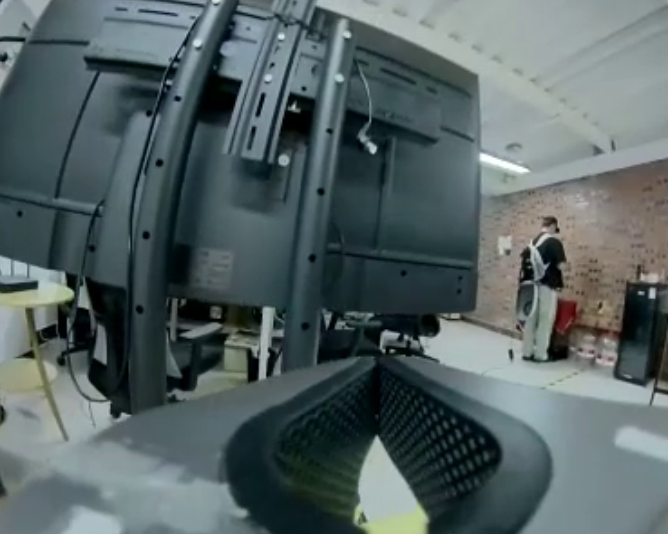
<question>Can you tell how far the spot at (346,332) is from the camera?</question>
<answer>~2115 mm</answer>
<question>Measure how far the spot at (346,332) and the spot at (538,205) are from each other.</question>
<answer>~3400 mm</answer>
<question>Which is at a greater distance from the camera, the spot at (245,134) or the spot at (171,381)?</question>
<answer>The spot at (171,381)</answer>
